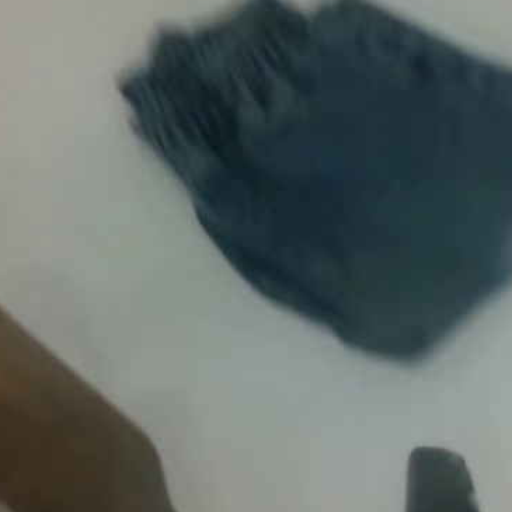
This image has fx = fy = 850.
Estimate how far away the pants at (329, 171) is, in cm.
61.7
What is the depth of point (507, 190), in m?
0.568
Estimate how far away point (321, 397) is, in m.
0.542
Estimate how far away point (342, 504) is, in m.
0.522
